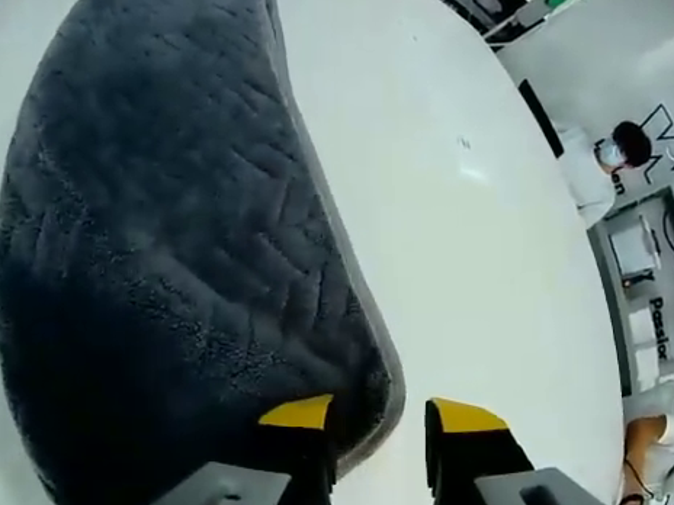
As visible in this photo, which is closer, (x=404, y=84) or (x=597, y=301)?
(x=404, y=84)

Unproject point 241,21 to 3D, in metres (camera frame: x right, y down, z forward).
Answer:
(-0.075, -0.162, 0.165)

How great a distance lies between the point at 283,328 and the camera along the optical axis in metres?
0.125

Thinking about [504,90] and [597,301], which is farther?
[504,90]

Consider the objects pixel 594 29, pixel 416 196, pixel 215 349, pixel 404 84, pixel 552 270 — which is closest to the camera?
pixel 215 349

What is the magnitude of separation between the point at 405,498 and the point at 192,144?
21.9 cm

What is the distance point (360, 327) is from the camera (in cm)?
14.4

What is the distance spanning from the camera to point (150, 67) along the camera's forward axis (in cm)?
12.0

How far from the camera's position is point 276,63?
0.174m

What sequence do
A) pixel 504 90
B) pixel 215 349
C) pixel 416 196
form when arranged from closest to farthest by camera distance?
pixel 215 349
pixel 416 196
pixel 504 90

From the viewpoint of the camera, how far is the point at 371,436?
128 mm

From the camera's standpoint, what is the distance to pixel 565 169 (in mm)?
1048

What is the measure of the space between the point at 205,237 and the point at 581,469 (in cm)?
53.7

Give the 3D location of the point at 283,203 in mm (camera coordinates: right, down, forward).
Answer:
(-26, -23, 146)

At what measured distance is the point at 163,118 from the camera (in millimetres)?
121

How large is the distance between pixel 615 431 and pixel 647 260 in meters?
1.270

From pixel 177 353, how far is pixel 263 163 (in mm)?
96

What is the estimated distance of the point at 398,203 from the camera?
8.29 inches

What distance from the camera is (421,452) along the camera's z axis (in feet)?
0.490

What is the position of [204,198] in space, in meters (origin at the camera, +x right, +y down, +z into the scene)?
(-0.059, -0.023, 0.124)

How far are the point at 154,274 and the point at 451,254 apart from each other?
19.9 cm

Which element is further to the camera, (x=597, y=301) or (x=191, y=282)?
(x=597, y=301)

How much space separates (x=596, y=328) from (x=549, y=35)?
8.374 ft
